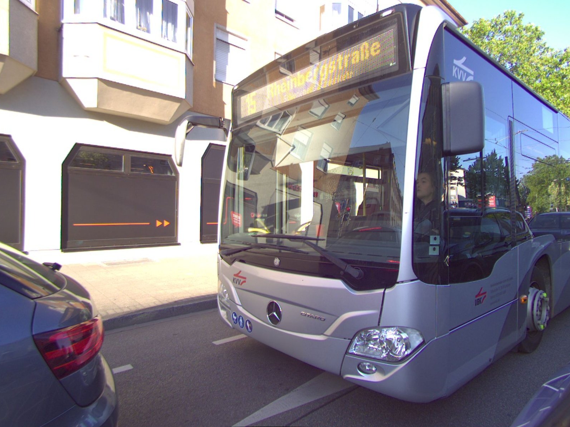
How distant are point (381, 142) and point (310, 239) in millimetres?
985

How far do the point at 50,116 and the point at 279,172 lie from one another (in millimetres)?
6208

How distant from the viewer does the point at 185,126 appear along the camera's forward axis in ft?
12.5

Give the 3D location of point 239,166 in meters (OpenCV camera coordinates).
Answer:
(-0.56, -0.55, 4.31)

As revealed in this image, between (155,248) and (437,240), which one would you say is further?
(155,248)

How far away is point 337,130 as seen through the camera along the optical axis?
3.02 metres

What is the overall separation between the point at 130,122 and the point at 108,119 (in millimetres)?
548

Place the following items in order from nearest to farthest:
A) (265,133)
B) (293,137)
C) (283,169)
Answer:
(293,137) → (265,133) → (283,169)

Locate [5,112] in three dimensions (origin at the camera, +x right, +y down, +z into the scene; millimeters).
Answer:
(-5821, -2024, 7097)

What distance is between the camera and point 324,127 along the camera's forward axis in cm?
315

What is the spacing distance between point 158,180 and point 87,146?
1.93 metres

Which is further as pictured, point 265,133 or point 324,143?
point 265,133

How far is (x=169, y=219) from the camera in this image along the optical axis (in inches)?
386

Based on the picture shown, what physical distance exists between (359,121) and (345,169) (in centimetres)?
98

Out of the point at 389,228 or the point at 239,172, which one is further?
the point at 239,172

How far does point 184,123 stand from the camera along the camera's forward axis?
3.79 m

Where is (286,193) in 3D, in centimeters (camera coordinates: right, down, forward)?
(2, -26, 478)

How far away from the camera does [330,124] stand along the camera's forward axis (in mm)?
3100

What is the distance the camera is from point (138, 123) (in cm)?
906

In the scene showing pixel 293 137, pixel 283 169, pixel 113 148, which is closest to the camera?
pixel 293 137

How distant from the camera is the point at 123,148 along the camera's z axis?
888 centimetres

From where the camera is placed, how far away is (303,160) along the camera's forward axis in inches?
128

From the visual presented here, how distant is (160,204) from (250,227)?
20.0 feet
